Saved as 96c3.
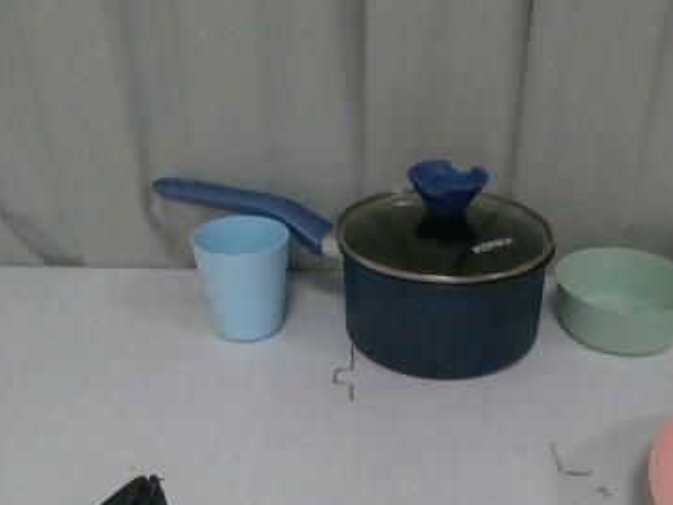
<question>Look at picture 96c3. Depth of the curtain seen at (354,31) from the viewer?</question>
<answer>roughly 596mm</answer>
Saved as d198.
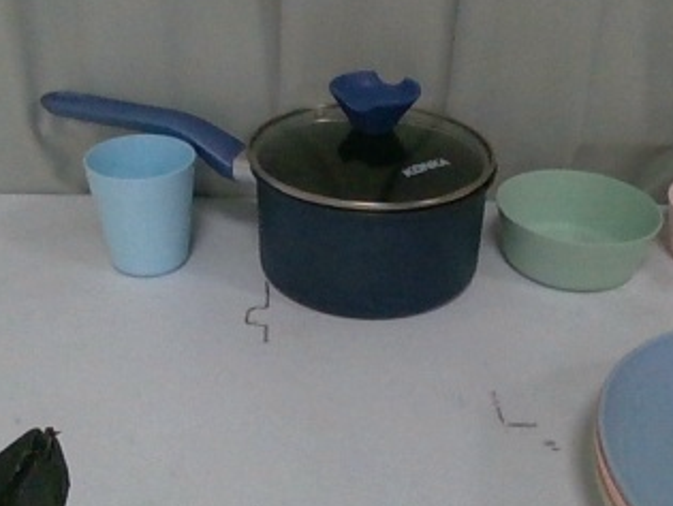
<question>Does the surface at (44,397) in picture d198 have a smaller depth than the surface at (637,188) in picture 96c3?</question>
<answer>yep</answer>
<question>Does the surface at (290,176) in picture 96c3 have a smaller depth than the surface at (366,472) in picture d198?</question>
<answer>nope</answer>
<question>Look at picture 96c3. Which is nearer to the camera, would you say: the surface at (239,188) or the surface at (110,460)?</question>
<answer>the surface at (110,460)</answer>
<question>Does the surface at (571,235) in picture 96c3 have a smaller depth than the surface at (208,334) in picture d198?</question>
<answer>nope</answer>
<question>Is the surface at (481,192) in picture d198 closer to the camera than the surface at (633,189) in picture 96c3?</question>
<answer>yep</answer>
